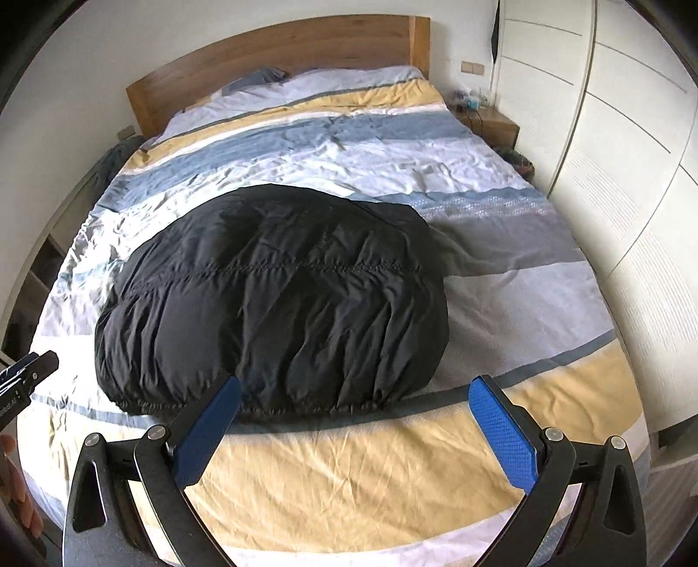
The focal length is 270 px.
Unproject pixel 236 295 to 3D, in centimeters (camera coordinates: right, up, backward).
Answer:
(-13.1, 0.1, -27.7)

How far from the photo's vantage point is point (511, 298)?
39.9 cm

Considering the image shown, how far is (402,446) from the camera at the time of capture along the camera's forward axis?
0.972 ft

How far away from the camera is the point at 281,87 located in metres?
0.99

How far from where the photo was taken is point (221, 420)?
8.5 centimetres

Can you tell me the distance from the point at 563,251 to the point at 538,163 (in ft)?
3.42

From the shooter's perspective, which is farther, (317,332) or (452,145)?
(452,145)

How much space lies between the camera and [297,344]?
262 millimetres

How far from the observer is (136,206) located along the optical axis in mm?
697

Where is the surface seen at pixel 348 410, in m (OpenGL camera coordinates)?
(-0.007, -0.122, -0.271)

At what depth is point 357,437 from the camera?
30.7cm

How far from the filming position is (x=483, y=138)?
1.19m

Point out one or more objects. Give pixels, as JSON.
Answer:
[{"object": "white wardrobe", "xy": [633, 153]}]

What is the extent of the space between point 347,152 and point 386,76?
0.72m

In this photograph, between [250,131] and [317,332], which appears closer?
[317,332]

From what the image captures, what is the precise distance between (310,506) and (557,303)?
509mm

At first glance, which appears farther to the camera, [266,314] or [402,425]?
[402,425]

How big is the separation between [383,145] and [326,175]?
0.23 meters
